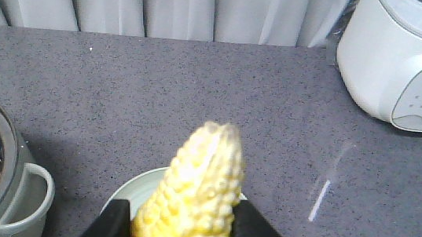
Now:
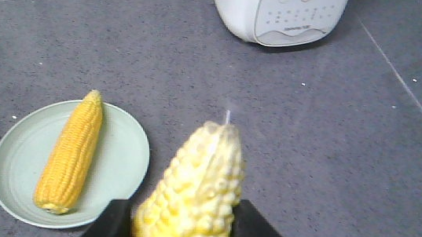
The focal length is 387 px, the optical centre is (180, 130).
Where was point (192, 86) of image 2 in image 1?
[309, 165]
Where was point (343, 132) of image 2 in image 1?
out of view
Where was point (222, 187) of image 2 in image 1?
moved
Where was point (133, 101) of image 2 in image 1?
hidden
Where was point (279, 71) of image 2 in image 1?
[412, 161]
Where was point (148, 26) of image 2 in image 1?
[260, 83]
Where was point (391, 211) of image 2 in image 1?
out of view
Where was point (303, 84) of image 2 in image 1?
out of view
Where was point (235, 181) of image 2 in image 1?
moved
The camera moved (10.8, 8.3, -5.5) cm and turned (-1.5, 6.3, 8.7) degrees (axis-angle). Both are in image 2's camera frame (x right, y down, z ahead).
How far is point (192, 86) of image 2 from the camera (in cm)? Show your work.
In image 1: (309, 165)
Lens distortion: small
With the camera's turn undone = (309, 165) rotated by (1.5, -6.3, -8.7) degrees = (266, 138)
Parallax in x = 266 - 192 = 74 px
Pixels from centre = 266 - 180 = 86 px
Depth = (focal length × move right - pixels from centre × move ahead) / parallax = (387 × 10.8 - 86 × (-5.5)) / 74 = (4179.6 - (-473)) / 74 = 4652.6 / 74 = 62.9 cm
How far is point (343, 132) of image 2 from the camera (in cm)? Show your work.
In image 1: out of view, so can't triangulate
Depth ≈ 58.2 cm
